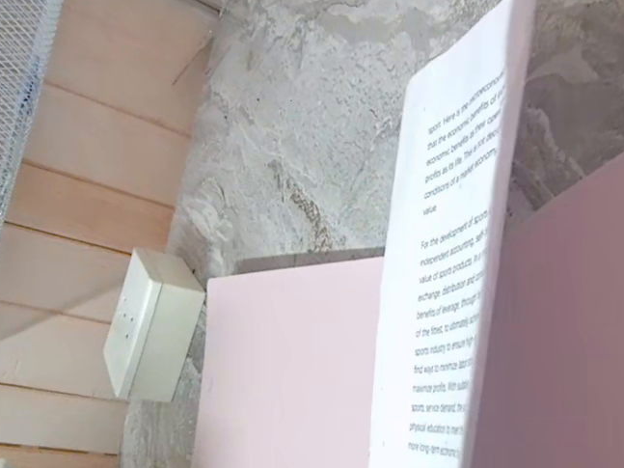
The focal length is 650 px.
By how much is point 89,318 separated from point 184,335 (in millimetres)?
216

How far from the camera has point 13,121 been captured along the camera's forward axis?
55.1 centimetres

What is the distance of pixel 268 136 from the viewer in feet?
1.52

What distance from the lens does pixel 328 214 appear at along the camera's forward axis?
1.159 feet

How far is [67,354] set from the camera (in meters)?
0.67

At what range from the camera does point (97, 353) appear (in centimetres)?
67.9

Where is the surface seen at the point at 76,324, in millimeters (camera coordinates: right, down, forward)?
(-221, 85, 671)

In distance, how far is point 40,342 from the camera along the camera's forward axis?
657mm

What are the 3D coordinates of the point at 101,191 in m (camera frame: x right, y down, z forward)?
(-0.199, -0.036, 0.683)

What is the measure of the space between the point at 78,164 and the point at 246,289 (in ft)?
1.09

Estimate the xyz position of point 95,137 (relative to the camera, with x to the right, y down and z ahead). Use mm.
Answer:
(-202, -85, 682)

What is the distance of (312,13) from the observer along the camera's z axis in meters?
0.45

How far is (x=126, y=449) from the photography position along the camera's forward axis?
22.87 inches

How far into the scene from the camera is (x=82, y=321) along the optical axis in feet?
2.21

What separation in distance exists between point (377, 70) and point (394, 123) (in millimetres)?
41

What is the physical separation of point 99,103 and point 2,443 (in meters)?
0.31

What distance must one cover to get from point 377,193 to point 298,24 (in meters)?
0.20
